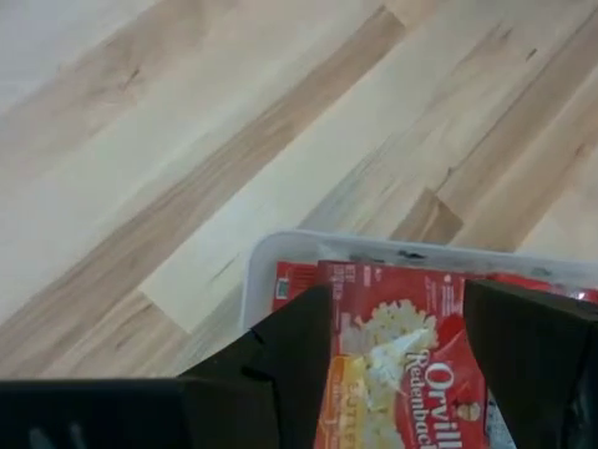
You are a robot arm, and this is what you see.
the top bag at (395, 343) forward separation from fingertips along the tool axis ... 9.7 centimeters
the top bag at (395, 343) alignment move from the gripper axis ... 1.0 centimeters to the right, 8.5 centimeters down
